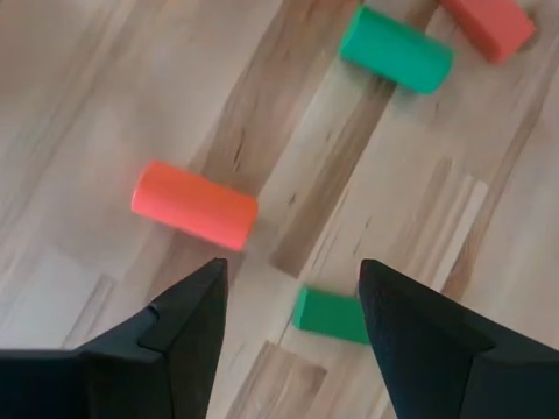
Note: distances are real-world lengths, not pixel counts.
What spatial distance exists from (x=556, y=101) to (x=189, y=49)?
0.250 meters

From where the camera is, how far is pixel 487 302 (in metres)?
0.252

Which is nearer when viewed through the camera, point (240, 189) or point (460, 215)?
point (240, 189)

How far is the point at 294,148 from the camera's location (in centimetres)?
22.9

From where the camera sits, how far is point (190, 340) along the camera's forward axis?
65 millimetres

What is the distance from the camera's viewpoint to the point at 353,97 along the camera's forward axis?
237mm

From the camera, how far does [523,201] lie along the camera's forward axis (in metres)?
0.259

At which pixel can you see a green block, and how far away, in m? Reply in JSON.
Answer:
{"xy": [332, 314], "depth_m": 0.216}

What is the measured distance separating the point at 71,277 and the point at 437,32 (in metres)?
0.271

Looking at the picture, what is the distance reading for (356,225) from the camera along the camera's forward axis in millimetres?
235

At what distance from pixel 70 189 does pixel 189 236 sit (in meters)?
0.070

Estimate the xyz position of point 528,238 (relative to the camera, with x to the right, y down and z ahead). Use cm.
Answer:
(16.8, 1.9, 25.9)

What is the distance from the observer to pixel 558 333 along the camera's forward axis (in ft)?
0.860

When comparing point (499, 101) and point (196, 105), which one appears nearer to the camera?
point (196, 105)

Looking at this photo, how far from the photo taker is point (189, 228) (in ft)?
0.641

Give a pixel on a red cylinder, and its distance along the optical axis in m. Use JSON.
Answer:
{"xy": [195, 206], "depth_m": 0.191}

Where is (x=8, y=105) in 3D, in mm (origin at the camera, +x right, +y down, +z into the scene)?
(-147, -57, 198)

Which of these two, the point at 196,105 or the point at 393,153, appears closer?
the point at 196,105

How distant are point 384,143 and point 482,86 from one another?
8.2cm
